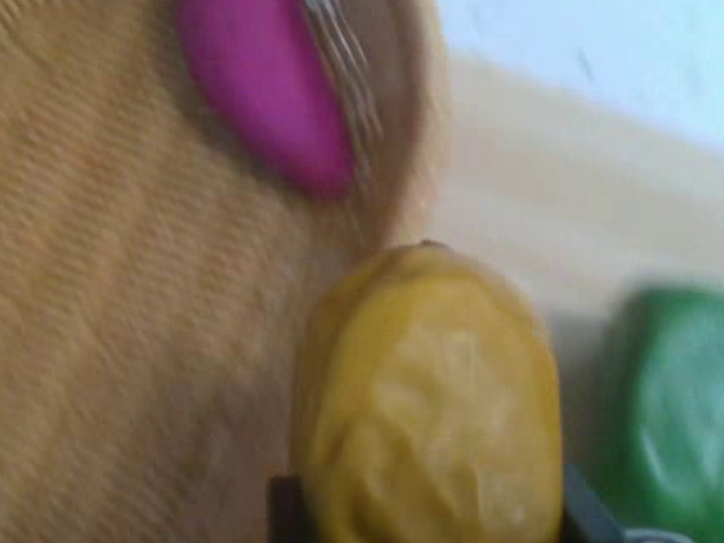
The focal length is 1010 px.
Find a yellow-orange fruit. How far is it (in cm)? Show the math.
Position in the image: (430, 449)
Edges: (295, 469), (562, 460)
Apparent size = sqrt((562 - 295)^2 + (469 - 460)^2) = 267 px
Real size ≈ 4.2 cm
Distance from the camera = focal length * real size / apparent size = 1010 * 4.2 / 267 = 15.9 cm
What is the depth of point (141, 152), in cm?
38.9
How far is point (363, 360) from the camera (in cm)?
15.9
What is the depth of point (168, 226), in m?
0.381
